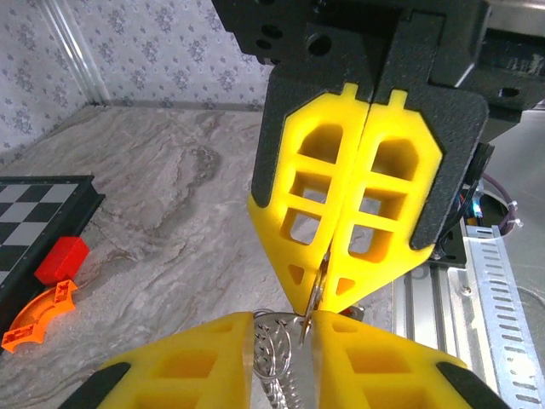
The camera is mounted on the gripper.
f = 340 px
estimated width of the red block:
4.0 cm.
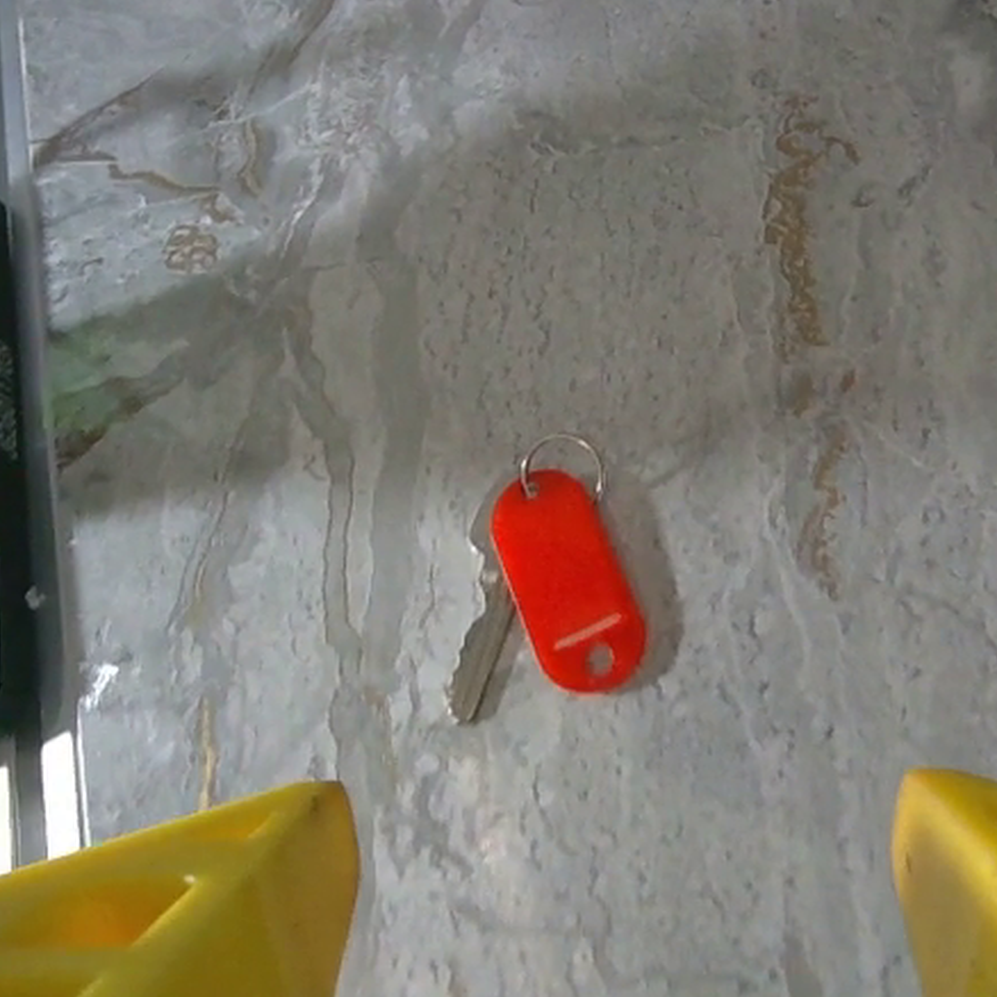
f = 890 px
estimated width of the tiny red key:
2.2 cm.
